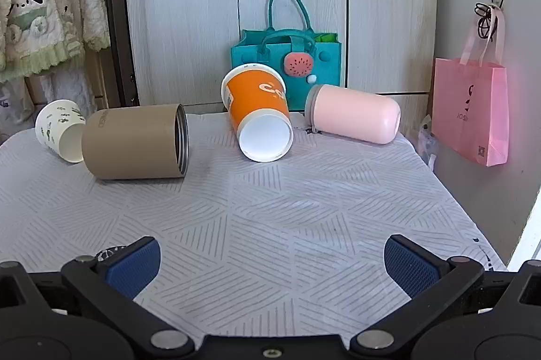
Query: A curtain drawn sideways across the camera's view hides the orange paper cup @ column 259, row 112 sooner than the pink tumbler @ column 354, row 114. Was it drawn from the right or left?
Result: Left
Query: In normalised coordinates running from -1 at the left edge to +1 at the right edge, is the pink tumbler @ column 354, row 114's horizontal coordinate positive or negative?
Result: Positive
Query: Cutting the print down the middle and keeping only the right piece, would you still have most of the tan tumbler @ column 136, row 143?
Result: No
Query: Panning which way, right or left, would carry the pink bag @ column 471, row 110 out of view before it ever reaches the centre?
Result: Left
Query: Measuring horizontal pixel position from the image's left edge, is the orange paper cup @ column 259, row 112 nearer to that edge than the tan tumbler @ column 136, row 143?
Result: No
